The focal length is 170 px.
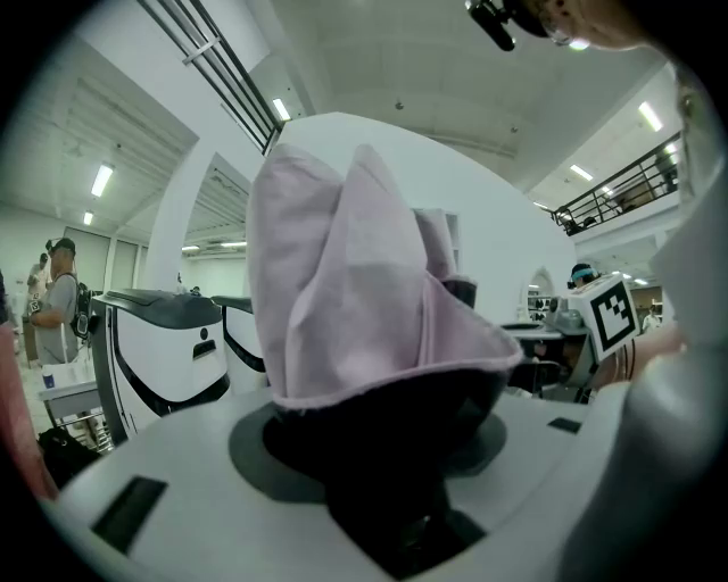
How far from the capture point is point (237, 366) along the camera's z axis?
2.911ft

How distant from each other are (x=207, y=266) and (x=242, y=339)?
174.27 inches

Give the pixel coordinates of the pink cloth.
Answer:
(353, 296)

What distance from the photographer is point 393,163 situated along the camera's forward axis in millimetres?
1486

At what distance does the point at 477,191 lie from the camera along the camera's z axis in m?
1.41

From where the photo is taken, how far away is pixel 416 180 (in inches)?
56.86

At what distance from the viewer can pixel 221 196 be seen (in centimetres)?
183.1

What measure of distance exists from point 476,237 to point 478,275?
1.191 ft

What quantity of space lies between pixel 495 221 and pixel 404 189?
0.96 m

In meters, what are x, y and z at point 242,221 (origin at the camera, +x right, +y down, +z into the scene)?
(-2.268, -1.334, 2.645)

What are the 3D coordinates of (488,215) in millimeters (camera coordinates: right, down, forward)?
(1215, -761, 1381)

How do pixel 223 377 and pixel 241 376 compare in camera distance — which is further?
pixel 241 376

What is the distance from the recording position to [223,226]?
2835mm

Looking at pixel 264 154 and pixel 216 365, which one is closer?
pixel 216 365

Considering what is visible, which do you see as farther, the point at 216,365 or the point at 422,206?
the point at 422,206

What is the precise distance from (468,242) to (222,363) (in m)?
1.96

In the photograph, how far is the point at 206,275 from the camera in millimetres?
3535

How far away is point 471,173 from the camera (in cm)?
144.3
